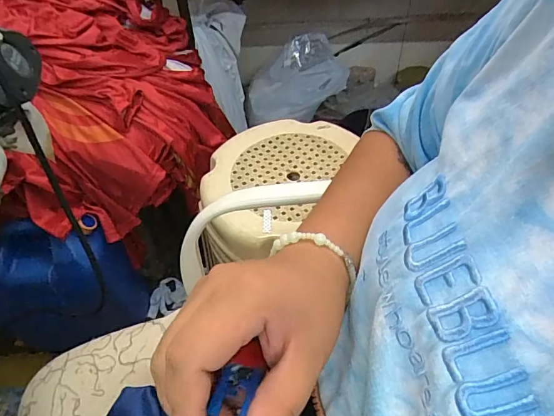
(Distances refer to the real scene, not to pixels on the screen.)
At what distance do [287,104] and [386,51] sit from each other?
45.8 cm

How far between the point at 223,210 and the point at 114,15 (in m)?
0.660

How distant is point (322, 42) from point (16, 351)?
1299mm

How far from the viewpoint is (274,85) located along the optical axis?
4.776 feet

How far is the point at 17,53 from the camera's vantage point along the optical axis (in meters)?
0.482

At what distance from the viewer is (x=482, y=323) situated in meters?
0.164

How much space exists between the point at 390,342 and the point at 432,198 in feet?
0.236

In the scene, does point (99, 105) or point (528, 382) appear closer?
point (528, 382)

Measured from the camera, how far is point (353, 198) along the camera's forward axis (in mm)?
309

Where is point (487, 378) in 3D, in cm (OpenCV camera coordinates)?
(8.1, 6.5, 15.7)

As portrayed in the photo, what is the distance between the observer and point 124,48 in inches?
33.32

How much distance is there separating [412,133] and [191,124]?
65.0 centimetres

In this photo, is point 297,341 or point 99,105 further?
point 99,105

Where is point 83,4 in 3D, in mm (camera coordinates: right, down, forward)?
(-405, -426, 859)

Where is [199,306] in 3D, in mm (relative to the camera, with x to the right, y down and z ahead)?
(-36, 45, 188)

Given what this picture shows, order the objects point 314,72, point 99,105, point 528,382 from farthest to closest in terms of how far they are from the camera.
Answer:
1. point 314,72
2. point 99,105
3. point 528,382

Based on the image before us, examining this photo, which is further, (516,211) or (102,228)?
(102,228)

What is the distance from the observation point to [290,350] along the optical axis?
7.63 inches

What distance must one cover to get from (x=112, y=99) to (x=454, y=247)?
2.444ft

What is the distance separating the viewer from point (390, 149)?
0.346 meters

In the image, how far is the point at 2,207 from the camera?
2.505 ft

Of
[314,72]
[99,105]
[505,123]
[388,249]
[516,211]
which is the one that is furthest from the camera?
[314,72]

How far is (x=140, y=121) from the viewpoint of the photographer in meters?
0.792
